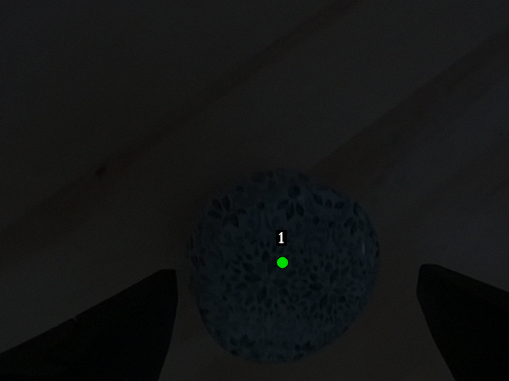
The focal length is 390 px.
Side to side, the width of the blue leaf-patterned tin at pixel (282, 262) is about sixty-one millimetres.
